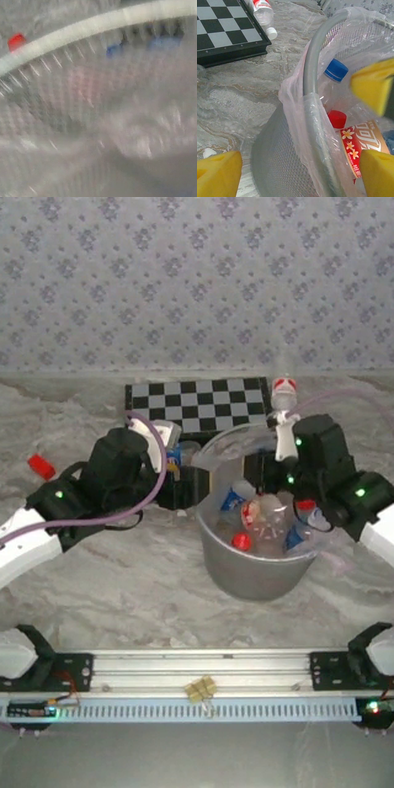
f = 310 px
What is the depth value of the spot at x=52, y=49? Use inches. 4.1
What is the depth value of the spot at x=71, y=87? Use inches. 4.7
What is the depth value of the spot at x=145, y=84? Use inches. 4.2
